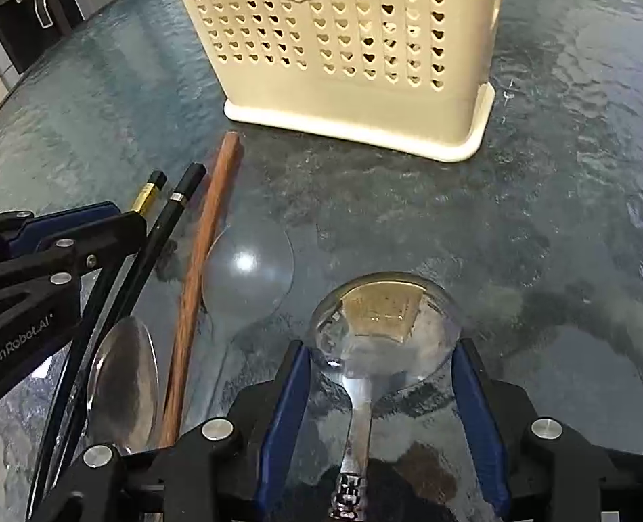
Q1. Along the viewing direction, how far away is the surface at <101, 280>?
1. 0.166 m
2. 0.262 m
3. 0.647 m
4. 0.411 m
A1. 1. 0.166 m

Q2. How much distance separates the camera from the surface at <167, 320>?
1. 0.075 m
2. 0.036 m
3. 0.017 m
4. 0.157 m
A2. 4. 0.157 m

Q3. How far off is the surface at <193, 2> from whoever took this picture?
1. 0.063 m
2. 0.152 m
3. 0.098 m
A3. 2. 0.152 m

